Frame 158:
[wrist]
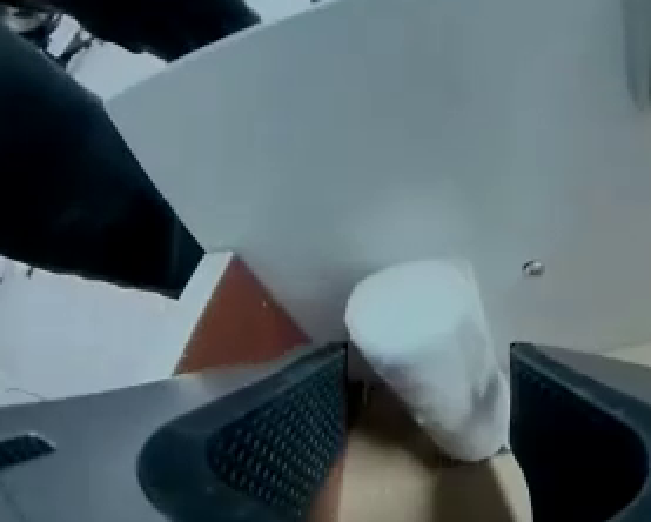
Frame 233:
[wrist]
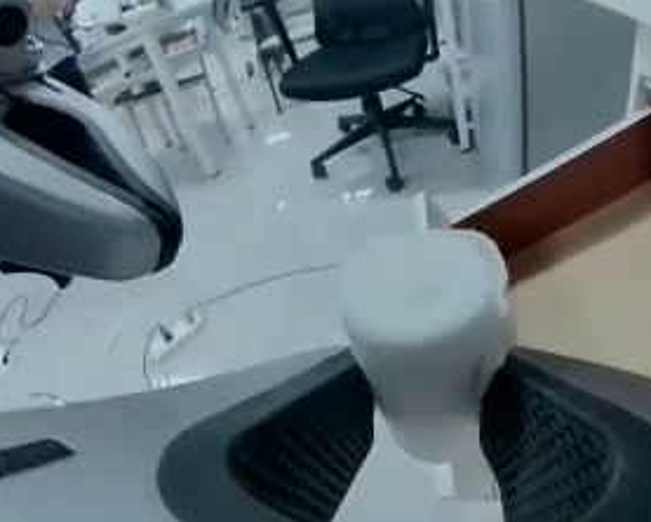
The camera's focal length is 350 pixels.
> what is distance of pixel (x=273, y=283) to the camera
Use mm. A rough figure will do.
around 1178 millimetres
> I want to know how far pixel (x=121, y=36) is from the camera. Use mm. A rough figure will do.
around 1338 millimetres
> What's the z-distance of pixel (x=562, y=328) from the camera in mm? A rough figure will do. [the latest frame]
around 328 millimetres
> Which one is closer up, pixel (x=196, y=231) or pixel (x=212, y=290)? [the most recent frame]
pixel (x=212, y=290)
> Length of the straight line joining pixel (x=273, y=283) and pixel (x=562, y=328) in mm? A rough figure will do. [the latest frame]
around 941 millimetres
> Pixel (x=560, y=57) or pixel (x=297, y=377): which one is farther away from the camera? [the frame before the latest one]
pixel (x=297, y=377)
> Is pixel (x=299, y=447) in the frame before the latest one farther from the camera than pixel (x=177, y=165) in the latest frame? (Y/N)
N
